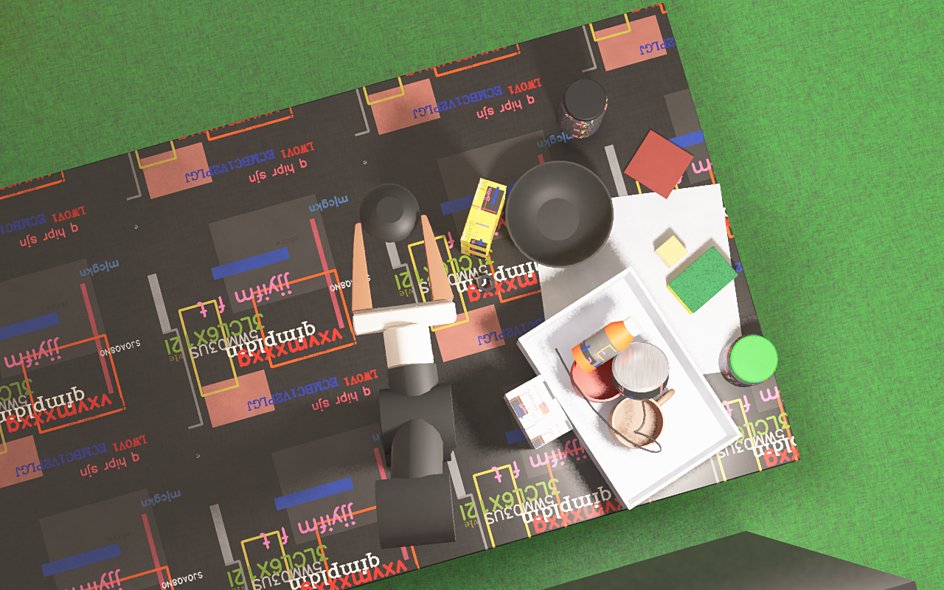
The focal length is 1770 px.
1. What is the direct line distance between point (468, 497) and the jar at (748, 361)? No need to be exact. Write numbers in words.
forty-eight centimetres
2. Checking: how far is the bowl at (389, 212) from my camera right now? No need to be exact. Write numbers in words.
two hundred forty centimetres
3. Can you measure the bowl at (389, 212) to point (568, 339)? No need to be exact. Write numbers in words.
forty-seven centimetres
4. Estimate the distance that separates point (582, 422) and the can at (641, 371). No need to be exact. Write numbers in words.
seventeen centimetres
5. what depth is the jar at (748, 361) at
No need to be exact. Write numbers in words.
two hundred sixty-two centimetres
